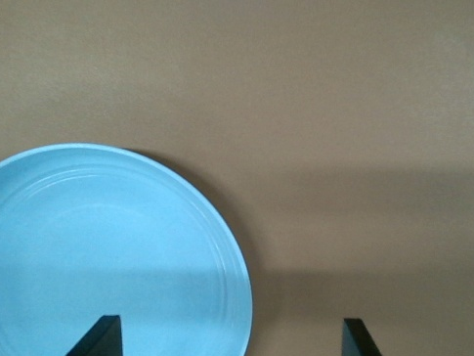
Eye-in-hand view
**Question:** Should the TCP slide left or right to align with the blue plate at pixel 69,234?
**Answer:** Left

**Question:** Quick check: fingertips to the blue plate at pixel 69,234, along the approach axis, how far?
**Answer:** Around 0.084 meters

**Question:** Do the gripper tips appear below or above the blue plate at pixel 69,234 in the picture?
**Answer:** Below

